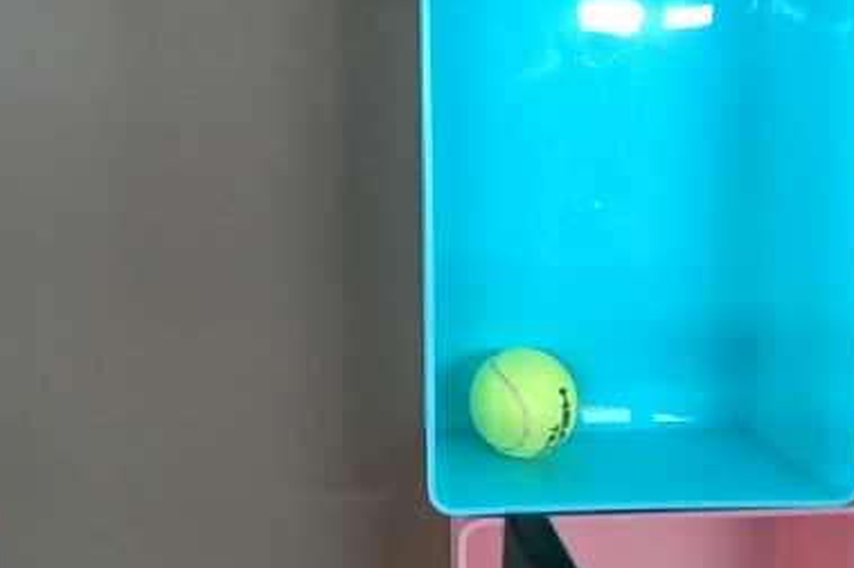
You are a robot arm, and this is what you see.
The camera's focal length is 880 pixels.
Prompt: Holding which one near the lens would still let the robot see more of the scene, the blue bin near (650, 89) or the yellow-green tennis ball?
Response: the yellow-green tennis ball

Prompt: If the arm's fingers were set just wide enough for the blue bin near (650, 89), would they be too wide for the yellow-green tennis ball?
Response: yes

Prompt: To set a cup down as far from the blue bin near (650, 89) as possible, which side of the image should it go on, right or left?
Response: left

